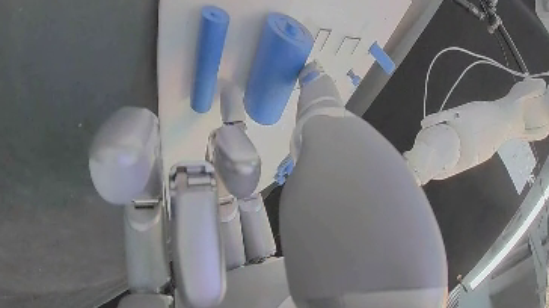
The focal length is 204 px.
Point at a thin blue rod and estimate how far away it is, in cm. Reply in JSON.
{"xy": [208, 55], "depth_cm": 9.6}
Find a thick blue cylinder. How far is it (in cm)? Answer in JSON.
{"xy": [273, 68], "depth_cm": 12.0}
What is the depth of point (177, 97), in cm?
11.6
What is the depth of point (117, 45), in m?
0.073
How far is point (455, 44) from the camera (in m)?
0.514
